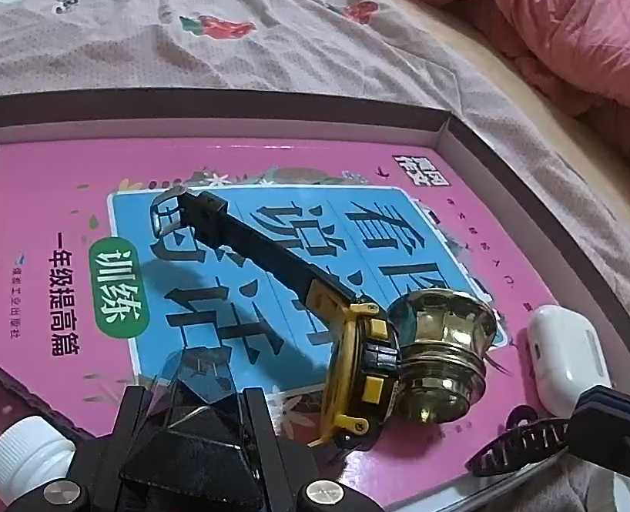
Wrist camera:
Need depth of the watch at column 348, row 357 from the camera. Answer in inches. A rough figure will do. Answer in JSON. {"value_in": 5}
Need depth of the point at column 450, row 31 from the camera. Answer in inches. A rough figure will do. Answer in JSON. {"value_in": 30}
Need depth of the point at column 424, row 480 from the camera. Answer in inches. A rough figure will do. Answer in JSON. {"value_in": 6}
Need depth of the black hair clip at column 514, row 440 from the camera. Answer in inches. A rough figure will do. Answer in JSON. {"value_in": 6}
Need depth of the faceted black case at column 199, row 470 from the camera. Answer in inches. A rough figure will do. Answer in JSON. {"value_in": 3}
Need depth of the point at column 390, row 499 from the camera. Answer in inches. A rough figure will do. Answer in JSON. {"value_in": 6}
